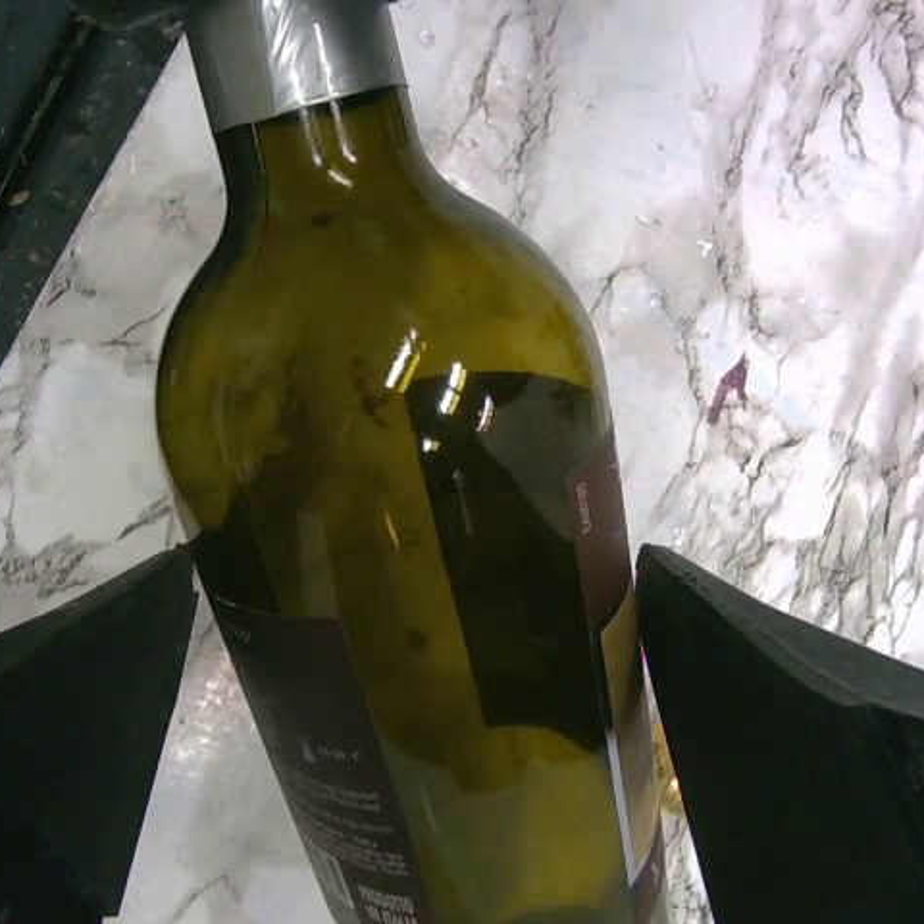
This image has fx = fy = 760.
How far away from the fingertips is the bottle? 2 inches
